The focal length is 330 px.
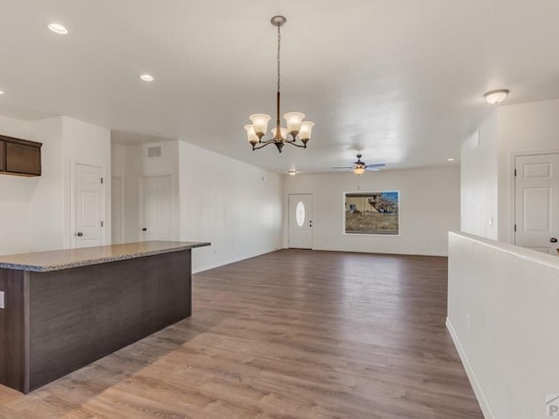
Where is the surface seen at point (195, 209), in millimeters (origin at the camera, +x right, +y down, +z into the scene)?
(-1777, 11, 6874)

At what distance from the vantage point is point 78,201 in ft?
16.3

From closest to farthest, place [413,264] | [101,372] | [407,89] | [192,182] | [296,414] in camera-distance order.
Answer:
[296,414]
[101,372]
[407,89]
[192,182]
[413,264]

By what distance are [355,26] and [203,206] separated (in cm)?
533

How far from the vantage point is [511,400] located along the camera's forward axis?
1654 mm

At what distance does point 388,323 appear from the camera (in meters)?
3.91

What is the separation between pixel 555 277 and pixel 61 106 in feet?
17.2

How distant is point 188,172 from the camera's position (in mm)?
6661

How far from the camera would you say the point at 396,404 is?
7.46ft

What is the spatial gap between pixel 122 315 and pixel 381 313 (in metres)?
3.06

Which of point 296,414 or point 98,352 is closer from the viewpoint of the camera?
point 296,414

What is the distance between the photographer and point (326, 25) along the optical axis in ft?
8.21

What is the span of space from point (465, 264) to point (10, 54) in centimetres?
440

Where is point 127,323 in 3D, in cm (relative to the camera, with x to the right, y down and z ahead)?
(-151, 112, 321)

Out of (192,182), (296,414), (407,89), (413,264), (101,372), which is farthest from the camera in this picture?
(413,264)

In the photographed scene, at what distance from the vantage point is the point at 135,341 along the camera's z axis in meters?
3.28

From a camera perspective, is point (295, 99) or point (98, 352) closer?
point (98, 352)

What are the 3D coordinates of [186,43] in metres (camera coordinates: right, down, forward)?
(-0.78, -1.39, 2.74)

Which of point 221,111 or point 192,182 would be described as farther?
point 192,182

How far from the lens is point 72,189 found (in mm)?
4875

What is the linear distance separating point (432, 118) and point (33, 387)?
552 centimetres

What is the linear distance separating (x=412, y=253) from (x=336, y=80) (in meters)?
8.18

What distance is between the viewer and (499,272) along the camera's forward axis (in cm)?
192
